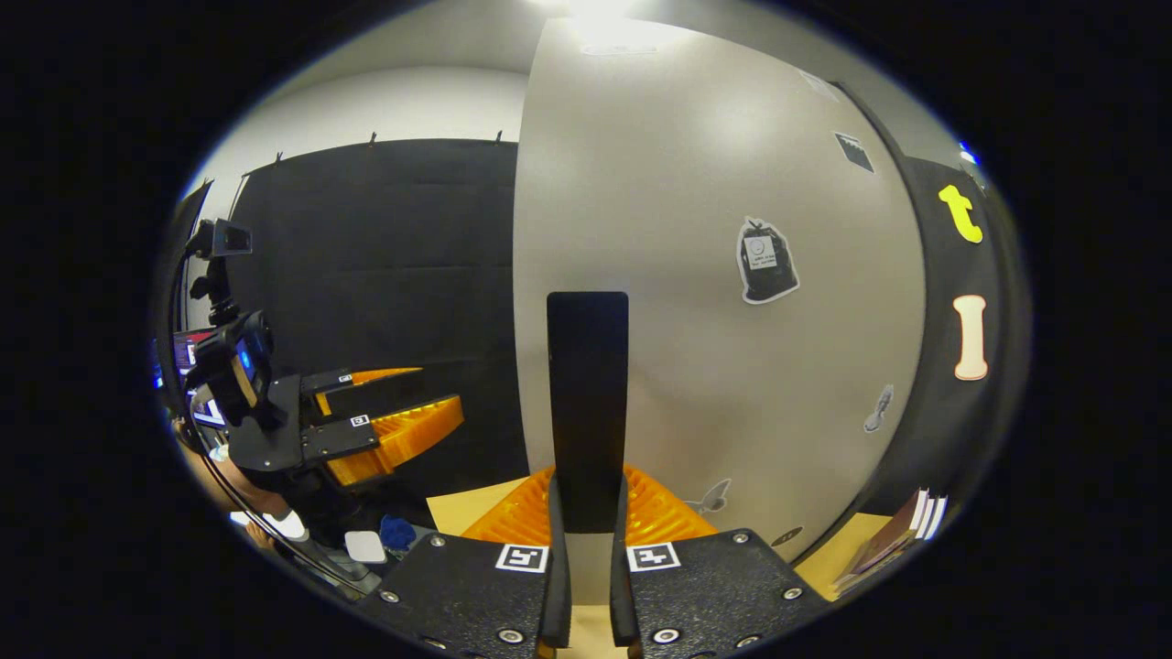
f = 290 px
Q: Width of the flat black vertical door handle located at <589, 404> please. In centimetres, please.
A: roughly 2.9 cm
